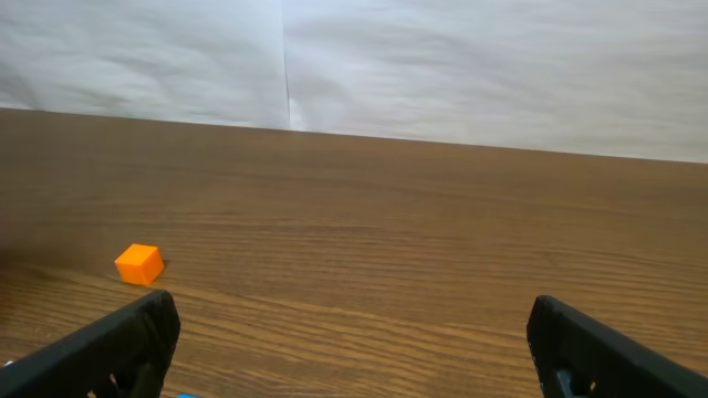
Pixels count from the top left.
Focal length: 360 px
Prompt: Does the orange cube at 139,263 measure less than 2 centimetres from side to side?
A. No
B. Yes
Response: A

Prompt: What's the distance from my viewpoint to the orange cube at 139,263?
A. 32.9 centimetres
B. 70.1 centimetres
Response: A

